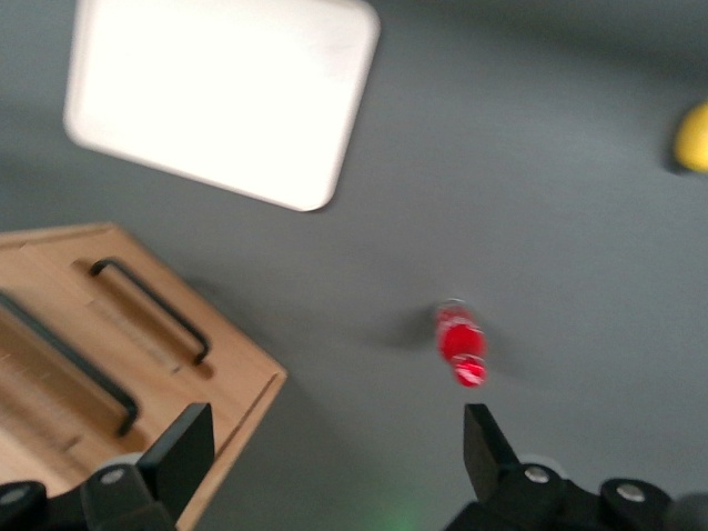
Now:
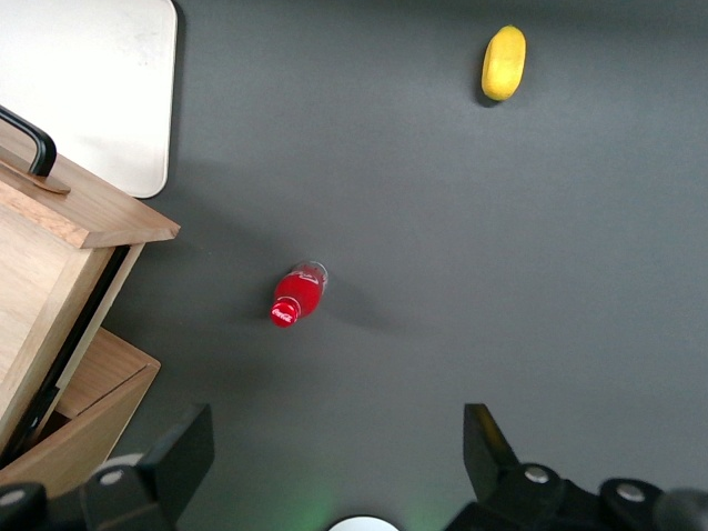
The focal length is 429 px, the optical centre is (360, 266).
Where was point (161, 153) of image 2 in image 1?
[330, 169]
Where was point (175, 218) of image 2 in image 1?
[329, 234]
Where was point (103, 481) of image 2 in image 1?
on the gripper
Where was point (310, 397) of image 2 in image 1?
[426, 428]
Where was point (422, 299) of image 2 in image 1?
[561, 355]
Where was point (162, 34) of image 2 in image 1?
[353, 49]
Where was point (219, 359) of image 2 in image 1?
[344, 377]
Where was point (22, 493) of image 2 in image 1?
on the gripper
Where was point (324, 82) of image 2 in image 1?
[510, 123]
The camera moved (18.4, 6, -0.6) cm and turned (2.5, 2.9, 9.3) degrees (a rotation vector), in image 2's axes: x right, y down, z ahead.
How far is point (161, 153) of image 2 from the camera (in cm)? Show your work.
Match in image 1: (330, 169)
Lens distortion: small
With the camera's turn undone = (330, 169) rotated by (-2.5, -2.9, -9.3) degrees = (295, 196)
Parallax in x = 295 - 161 = 134 px
Pixels from centre = 295 - 360 = -65 px
Depth = (focal length * move right - pixels from centre * move ahead) / parallax = (429 * 18.4 - (-65) * (-0.6)) / 134 = (7893.6 - 39) / 134 = 7854.6 / 134 = 58.6 cm
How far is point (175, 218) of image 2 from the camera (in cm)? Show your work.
Match in image 1: (329, 234)
Lens distortion: small
With the camera's turn undone = (329, 234) rotated by (-2.5, -2.9, -9.3) degrees = (304, 260)
Parallax in x = 304 - 175 = 129 px
Pixels from centre = 304 - 360 = -56 px
Depth = (focal length * move right - pixels from centre * move ahead) / parallax = (429 * 18.4 - (-56) * (-0.6)) / 129 = (7893.6 - 33.6) / 129 = 7860 / 129 = 60.9 cm
